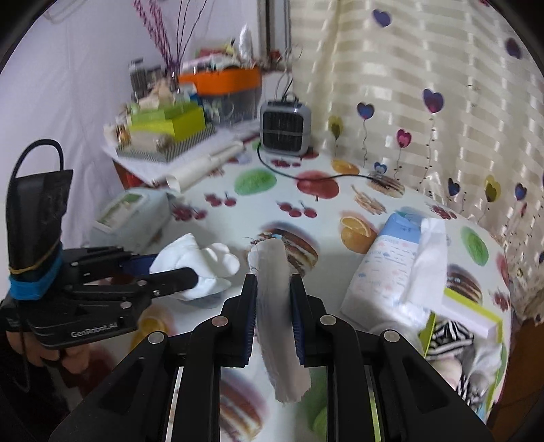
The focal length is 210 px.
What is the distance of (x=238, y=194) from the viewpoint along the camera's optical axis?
379 millimetres

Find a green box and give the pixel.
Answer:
[456,336]

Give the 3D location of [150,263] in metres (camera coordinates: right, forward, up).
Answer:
(-0.106, 0.161, -0.031)

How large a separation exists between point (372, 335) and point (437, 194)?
1.940 ft

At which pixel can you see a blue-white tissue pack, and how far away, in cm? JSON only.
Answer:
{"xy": [390, 265], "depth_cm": 18.3}

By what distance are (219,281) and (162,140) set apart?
481 millimetres

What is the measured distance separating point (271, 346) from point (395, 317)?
0.408 feet

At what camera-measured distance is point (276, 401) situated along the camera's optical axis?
151mm

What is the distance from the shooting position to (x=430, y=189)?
467mm

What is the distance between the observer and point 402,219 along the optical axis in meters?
0.234

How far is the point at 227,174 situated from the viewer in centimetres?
43.3

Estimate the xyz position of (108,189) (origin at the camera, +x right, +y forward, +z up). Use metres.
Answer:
(-0.890, 0.887, 0.211)

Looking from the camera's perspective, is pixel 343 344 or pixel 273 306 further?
pixel 273 306

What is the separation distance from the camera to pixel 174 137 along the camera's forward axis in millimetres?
509

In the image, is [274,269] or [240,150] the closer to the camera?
[274,269]

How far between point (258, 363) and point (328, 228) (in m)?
0.216

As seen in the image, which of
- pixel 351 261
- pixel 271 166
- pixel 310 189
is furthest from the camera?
pixel 271 166

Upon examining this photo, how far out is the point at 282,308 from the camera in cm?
10.9

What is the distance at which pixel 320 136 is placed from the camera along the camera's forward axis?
565mm
